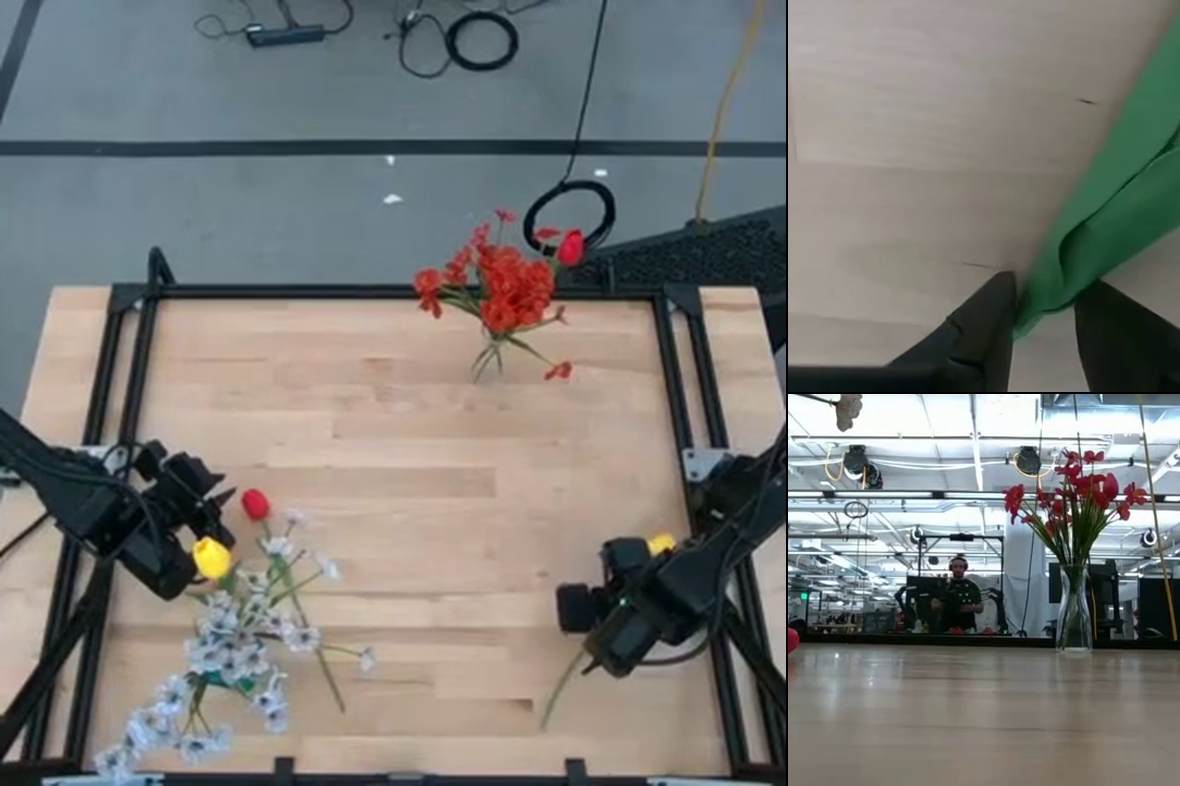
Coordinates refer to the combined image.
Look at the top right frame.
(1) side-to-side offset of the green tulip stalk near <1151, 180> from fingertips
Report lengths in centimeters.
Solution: 2.5 right
